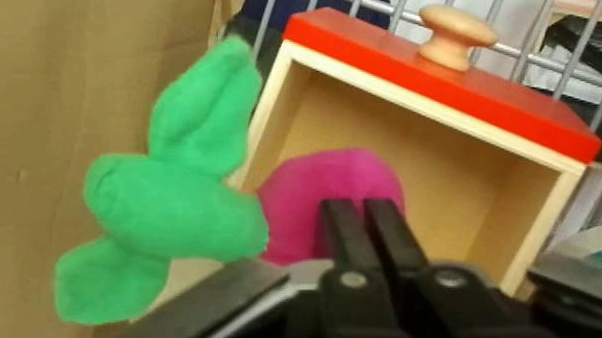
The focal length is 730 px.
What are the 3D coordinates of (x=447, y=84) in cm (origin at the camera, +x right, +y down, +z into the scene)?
(5.0, -2.9, 25.9)

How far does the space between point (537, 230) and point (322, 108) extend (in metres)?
0.122

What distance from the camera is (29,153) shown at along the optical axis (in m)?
0.262

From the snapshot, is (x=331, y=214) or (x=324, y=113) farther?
(x=324, y=113)

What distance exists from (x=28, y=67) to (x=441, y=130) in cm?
18.0

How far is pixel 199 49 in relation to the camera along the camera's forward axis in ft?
1.190

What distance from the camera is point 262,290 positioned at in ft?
0.397

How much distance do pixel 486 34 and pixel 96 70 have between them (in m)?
0.151

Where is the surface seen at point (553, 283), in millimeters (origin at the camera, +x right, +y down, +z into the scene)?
(44, 20, 132)

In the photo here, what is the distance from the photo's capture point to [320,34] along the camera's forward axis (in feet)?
0.867

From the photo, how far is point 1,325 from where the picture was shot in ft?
0.930

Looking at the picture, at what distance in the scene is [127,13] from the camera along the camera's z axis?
0.950 ft

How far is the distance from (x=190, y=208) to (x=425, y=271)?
0.052m

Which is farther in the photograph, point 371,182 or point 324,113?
point 324,113

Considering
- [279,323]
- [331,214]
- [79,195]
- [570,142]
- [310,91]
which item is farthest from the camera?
[310,91]

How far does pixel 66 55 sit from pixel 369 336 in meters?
0.193

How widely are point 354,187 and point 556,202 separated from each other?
116 mm

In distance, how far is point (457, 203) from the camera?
1.117 ft

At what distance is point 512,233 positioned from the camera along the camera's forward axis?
0.954 ft

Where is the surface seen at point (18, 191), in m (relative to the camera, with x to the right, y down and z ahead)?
(-0.105, 0.008, 0.264)

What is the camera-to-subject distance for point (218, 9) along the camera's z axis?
36.9 cm

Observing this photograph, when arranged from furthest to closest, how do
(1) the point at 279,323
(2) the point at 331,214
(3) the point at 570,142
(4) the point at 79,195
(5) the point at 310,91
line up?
(5) the point at 310,91
(4) the point at 79,195
(3) the point at 570,142
(2) the point at 331,214
(1) the point at 279,323

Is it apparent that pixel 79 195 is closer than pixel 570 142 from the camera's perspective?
No
